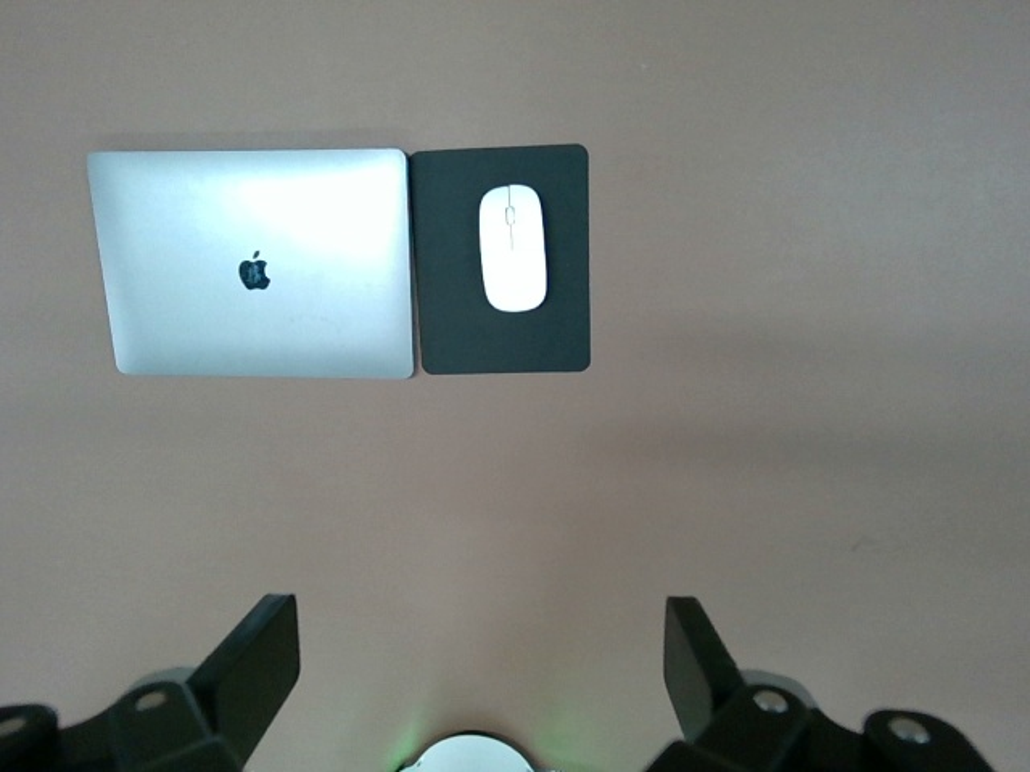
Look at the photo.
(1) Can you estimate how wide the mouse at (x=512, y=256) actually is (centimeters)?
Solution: Looks like 5.8 cm.
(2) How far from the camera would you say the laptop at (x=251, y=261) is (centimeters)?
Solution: About 58.9 cm from the camera.
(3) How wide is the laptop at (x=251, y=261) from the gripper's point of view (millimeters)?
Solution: About 210 mm.
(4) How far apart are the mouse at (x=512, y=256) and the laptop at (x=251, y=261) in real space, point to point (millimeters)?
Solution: They're about 248 mm apart.
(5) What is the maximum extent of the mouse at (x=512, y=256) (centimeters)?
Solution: 11.3 cm.
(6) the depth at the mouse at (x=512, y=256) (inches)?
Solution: 22.6 in.
